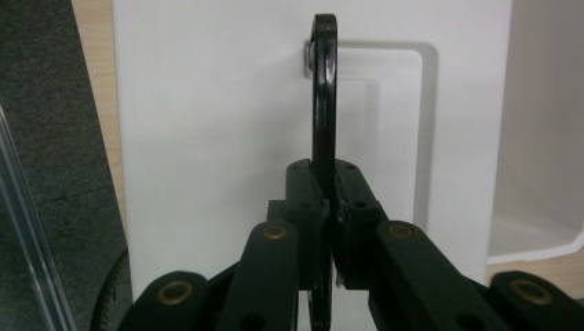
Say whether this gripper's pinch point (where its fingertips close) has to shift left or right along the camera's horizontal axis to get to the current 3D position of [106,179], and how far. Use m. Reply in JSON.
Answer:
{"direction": "left", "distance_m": 0.617}

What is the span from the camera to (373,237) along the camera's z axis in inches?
3.00

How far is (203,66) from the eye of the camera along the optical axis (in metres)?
0.164

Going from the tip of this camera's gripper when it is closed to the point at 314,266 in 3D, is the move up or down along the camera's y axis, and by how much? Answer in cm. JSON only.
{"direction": "down", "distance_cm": 2.0}

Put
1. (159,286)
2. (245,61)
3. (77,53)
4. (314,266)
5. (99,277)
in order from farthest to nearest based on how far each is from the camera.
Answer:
1. (99,277)
2. (77,53)
3. (245,61)
4. (314,266)
5. (159,286)

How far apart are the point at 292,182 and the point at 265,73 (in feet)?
0.308

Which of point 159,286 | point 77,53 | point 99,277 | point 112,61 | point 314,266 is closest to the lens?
point 159,286

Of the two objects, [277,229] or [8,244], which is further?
[8,244]

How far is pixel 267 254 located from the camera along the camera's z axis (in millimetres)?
65

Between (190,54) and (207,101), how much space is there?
0.026 meters

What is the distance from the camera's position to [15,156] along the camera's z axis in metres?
0.936

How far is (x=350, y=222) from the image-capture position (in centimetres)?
7.9

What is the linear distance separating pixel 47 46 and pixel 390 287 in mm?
1184

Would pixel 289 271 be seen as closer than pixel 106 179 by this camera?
Yes

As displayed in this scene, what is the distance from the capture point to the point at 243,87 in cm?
16.8

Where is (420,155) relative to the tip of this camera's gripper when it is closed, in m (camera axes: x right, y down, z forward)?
(0.070, -0.014, 0.070)

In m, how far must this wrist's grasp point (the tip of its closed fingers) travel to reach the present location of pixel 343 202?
0.028

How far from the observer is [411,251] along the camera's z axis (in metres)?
0.067

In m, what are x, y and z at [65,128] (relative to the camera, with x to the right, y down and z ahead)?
(-0.718, -0.117, 0.938)

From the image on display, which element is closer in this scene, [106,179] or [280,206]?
[280,206]

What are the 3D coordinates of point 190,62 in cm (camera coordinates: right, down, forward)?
(-5.5, -5.6, 16.3)

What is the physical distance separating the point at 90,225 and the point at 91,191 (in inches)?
4.72

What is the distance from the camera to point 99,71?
0.294 metres

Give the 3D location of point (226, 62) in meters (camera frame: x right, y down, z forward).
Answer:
(-0.036, -0.057, 0.164)

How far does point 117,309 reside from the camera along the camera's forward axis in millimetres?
1045

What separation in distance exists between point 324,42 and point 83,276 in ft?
4.129

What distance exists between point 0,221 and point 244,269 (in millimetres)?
1289
